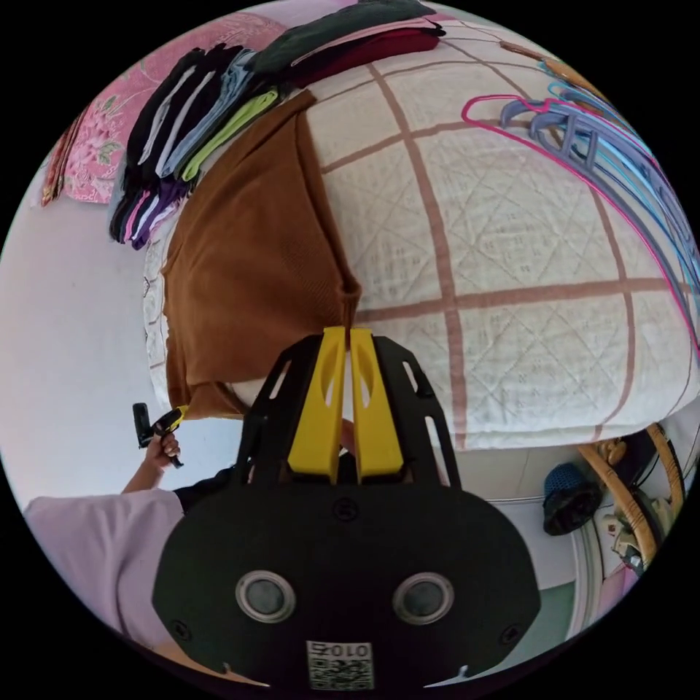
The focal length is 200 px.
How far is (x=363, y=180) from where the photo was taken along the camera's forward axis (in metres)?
0.191

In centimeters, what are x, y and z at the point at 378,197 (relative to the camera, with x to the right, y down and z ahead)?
(3.1, -17.8, 18.7)

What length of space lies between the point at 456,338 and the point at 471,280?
0.057m

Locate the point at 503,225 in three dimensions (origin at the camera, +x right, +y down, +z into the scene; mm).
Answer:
(142, -122, 135)

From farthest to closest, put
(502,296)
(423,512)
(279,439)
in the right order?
(502,296) > (279,439) > (423,512)

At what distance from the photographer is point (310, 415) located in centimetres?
7.4

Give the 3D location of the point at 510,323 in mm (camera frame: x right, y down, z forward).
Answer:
(142, -29, 148)

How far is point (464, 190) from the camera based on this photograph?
0.145m

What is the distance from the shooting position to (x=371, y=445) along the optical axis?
0.216 ft

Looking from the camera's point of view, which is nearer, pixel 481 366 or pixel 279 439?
pixel 279 439

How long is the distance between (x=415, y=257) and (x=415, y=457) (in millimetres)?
184

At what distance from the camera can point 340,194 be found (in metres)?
0.206

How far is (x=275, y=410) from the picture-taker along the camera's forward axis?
7.5cm

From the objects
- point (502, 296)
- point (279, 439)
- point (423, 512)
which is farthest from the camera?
point (502, 296)

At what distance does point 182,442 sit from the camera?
880 mm

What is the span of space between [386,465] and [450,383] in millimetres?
152

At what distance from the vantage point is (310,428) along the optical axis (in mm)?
70

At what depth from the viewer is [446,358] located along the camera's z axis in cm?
18.4

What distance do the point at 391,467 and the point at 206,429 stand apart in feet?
4.572

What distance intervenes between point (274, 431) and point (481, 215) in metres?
0.234

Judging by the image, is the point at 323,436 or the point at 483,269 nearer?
the point at 323,436

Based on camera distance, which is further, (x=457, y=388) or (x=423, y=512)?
(x=457, y=388)

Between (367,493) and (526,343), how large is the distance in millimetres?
185
